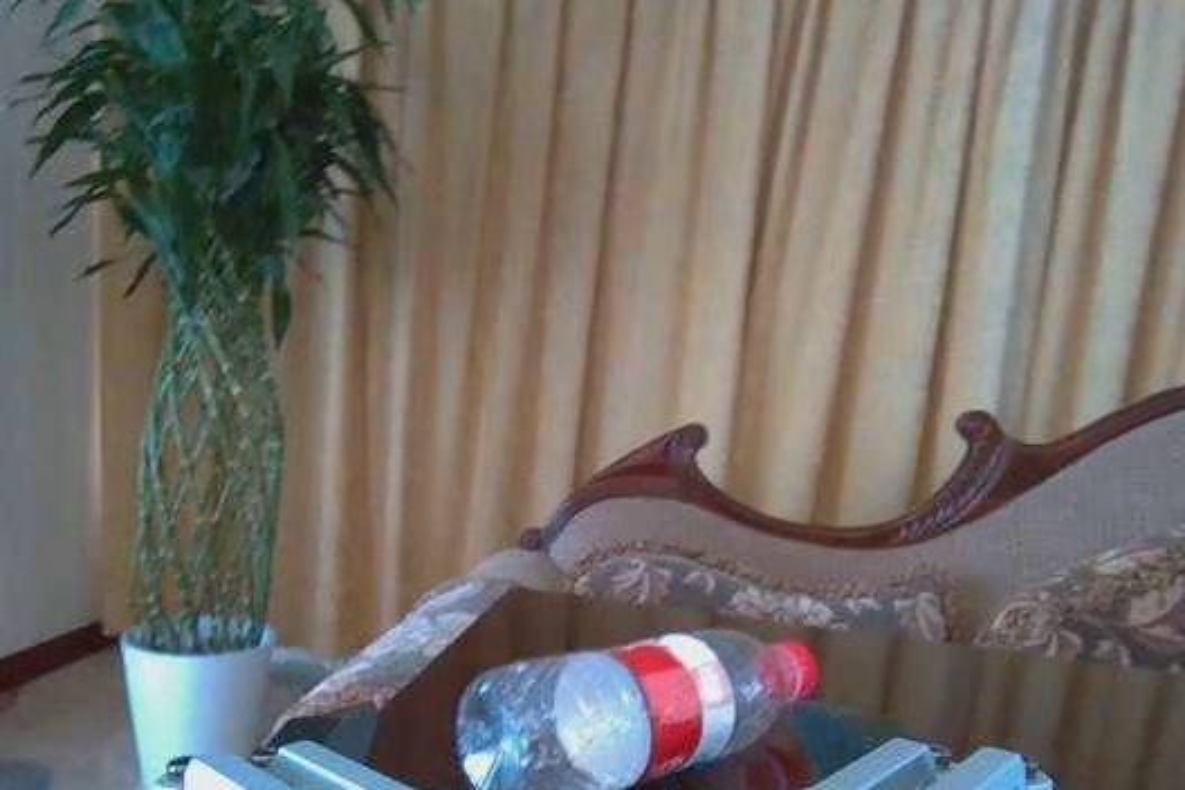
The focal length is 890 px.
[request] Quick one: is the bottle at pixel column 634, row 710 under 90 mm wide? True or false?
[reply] true
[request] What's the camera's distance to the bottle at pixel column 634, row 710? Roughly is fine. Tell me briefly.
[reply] Maybe 376 mm.
